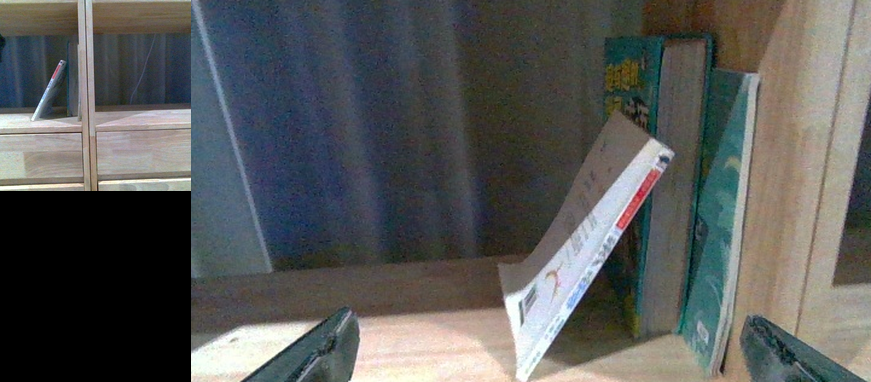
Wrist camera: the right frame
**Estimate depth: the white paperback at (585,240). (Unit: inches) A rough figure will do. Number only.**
15

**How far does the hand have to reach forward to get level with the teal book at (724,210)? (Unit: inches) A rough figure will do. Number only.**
9

